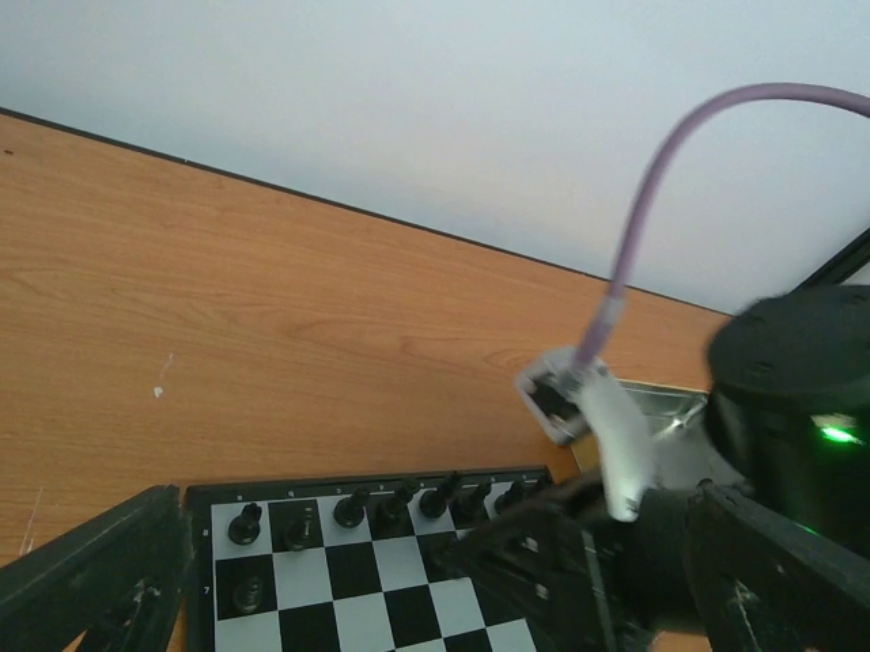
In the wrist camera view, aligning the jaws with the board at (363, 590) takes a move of 4.3 centimeters to the left and 20.4 centimeters down.
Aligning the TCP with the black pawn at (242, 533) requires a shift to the left.
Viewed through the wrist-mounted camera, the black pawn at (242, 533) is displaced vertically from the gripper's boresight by 16.2 centimeters down.
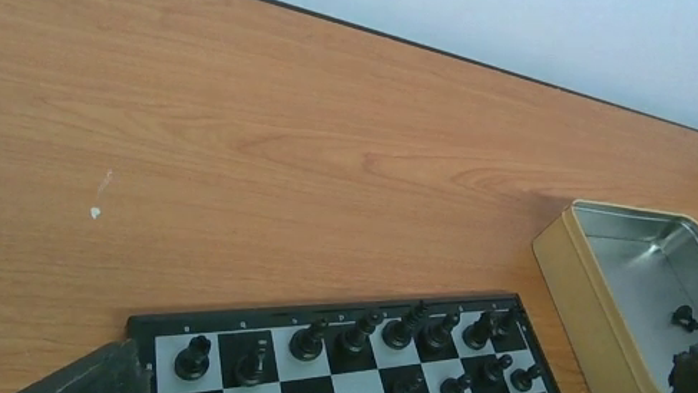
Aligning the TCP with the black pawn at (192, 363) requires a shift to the left.
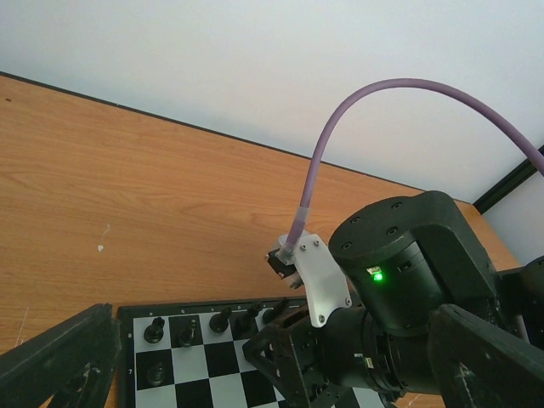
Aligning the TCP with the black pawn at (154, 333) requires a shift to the left.
